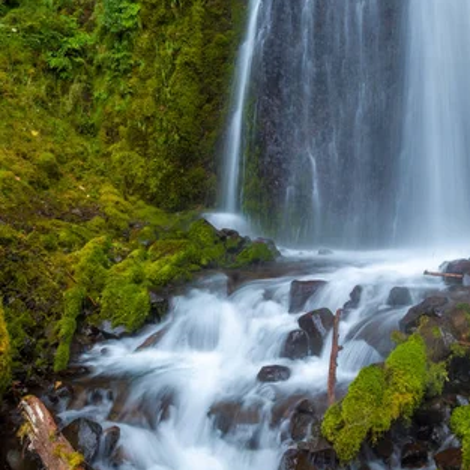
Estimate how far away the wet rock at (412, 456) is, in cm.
410.2
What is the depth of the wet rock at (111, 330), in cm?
632.2
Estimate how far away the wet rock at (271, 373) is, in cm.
525.2
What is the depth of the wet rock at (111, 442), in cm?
453.5
